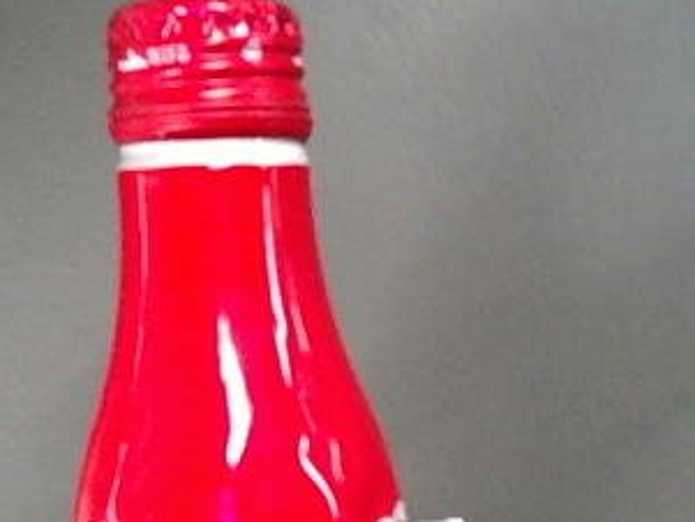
quick check: the surface at x=3, y=252 or the surface at x=218, y=225 closer to cam? -> The surface at x=218, y=225 is closest.
Distance between the surface at x=181, y=125 and the surface at x=3, y=252 please -> My estimate is 16.9 cm.
I want to know how far the bottle seen at x=241, y=506 is from the camera. -> 10.2 cm, roughly.
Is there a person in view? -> No, nobody is visible.
Along the viewing direction, how far away is the surface at x=225, y=486? -> It's 10.3 cm away.
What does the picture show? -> It shows the top of a glossy red bottle with a red cap against a plain gray background.
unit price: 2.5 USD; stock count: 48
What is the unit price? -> The unit price is 2.5 USD.
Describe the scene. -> The upper part of a shiny red bottle with a red screw cap stands out against a plain gray background. A white band runs around the neck just below the cap, and bright reflections streak down the bottle. A bit of something white shows at the bottom edge, and the image is slightly blurry.
